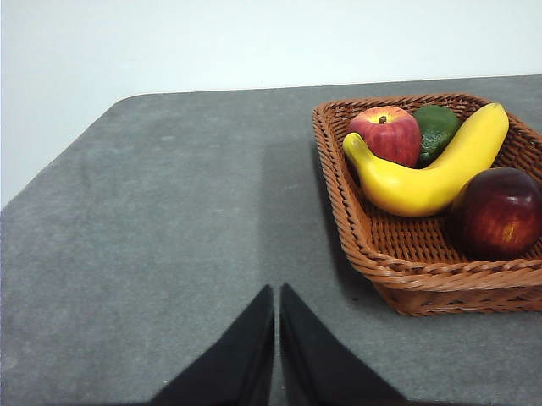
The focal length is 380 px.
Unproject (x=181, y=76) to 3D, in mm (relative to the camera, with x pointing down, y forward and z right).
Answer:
(-225, 682, -169)

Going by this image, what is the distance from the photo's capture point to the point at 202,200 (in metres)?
0.387

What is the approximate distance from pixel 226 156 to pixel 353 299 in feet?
0.862

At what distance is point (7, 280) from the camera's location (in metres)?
0.301

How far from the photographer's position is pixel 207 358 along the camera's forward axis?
8.1 cm

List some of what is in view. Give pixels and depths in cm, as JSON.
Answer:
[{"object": "plum", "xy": [499, 211], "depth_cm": 25.6}, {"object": "wicker basket", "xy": [406, 262], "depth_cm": 20.9}, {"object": "red apple", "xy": [385, 134], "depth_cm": 33.4}, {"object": "tabletop", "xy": [169, 220], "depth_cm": 36.0}, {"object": "banana", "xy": [428, 173], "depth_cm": 31.0}]

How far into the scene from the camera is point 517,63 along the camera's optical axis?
70.2 cm

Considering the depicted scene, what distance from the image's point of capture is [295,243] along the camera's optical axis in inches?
12.81

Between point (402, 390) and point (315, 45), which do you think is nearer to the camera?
point (402, 390)

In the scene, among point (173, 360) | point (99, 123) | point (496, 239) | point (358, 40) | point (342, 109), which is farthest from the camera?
point (358, 40)

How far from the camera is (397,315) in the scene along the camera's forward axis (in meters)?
0.257

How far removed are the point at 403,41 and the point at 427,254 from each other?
50.5 centimetres

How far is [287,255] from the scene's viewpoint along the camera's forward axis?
312 mm

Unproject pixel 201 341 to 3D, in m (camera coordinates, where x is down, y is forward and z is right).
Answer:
(0.088, 0.247, -0.049)

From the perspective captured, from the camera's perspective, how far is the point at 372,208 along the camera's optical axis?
33.9 centimetres

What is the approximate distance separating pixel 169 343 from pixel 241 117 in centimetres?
40.7

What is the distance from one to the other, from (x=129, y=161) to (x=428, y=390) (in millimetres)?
398

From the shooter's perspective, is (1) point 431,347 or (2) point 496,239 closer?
(1) point 431,347
